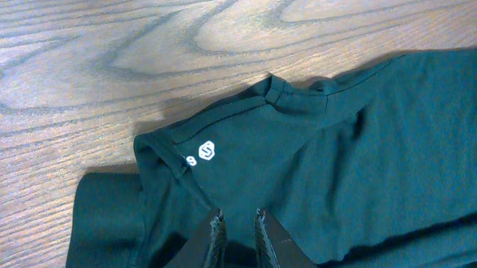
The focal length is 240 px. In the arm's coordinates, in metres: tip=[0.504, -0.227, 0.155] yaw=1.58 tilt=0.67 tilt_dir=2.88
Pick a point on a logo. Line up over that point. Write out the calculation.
Logo: at (206, 149)
Spot straight below the gripper: (208, 196)
Gap right in the picture ≈ -0.005 m
Gap up in the picture ≈ 0.043 m
Picture right, in the arm's axes = (cos(yaw), sin(yaw)) = (cos(1.58), sin(1.58)) = (-0.009, 1.000)
Picture up, in the arm's axes = (-sin(yaw), cos(yaw)) = (-1.000, -0.009)
Move = gap right * picture right + gap up * picture up = -0.005 * (-0.009, 1.000) + 0.043 * (-1.000, -0.009) = (-0.043, -0.005) m
New position = tip + move = (0.504, -0.227) + (-0.043, -0.005) = (0.461, -0.232) m
Distance to move = sqrt((-0.043)^2 + (-0.005)^2) = 0.043 m
Already lined up (within 0.02 m)? 0.043 >= 0.02, so no
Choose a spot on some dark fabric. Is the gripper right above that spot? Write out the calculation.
Dark fabric: at (346, 152)
Spot straight below the gripper: (208, 196)
Gap right in the picture ≈ 0.158 m
Gap up in the picture ≈ 0.047 m
Picture right, in the arm's axes = (cos(yaw), sin(yaw)) = (cos(1.58), sin(1.58)) = (-0.009, 1.000)
Picture up, in the arm's axes = (-sin(yaw), cos(yaw)) = (-1.000, -0.009)
Move = gap right * picture right + gap up * picture up = 0.158 * (-0.009, 1.000) + 0.047 * (-1.000, -0.009) = (-0.048, 0.158) m
New position = tip + move = (0.504, -0.227) + (-0.048, 0.158) = (0.456, -0.069) m
Distance to move = sqrt((-0.048)^2 + 0.158^2) = 0.165 m
Lined up (within 0.02 m)? 0.165 >= 0.02, so no
